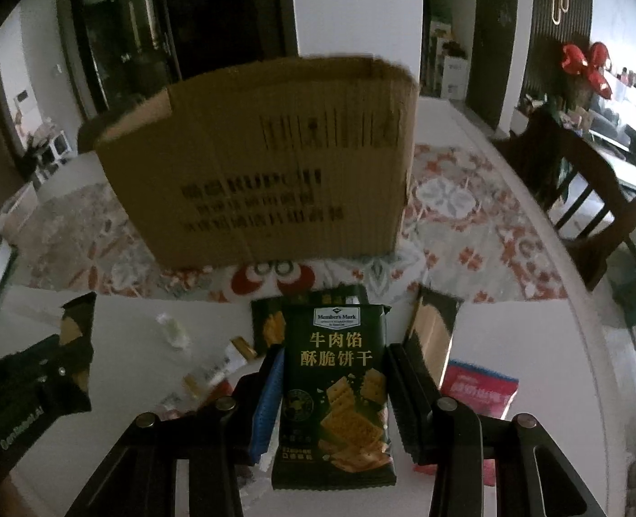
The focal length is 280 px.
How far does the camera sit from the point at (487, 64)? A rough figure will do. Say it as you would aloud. One thousand nine hundred sixty-eight millimetres.
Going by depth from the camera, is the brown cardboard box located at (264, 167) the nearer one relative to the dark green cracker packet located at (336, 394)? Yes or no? No.
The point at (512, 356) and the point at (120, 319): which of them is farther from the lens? The point at (120, 319).
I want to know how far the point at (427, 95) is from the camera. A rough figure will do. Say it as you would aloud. Two thousand eight hundred twenty-one millimetres.
